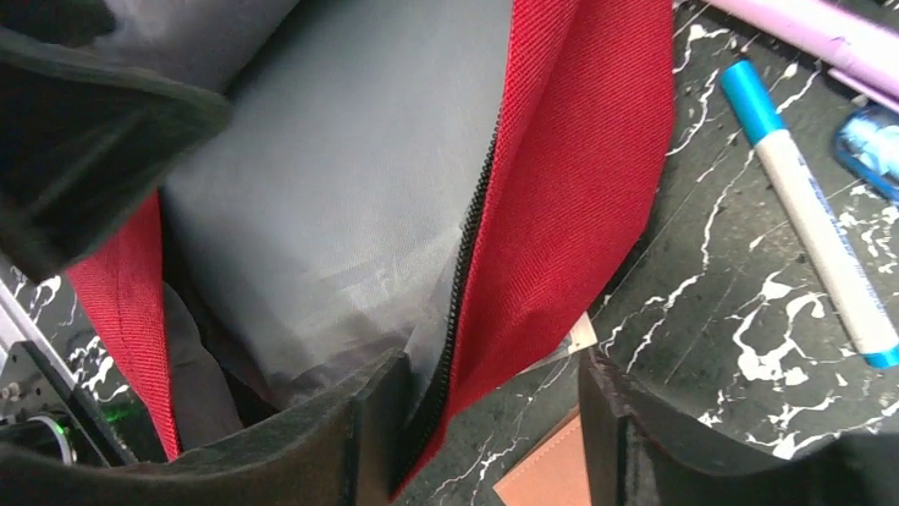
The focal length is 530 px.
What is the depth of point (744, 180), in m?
0.206
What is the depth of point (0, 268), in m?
0.431
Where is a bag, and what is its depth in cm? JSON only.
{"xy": [408, 192], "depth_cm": 21.0}
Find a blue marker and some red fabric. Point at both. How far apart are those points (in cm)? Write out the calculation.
Blue marker: pixel (843, 278), depth ≈ 18.9 cm
Red fabric: pixel (116, 280), depth ≈ 19.5 cm
Offset in the image plane ≈ 26.7 cm
Depth offset = 19.5 − 18.9 = 0.6 cm
Distance = √(offset in the image plane² + depth offset²) = √(26.7² + 0.6²) = 26.7 cm
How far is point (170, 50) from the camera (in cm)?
21.5
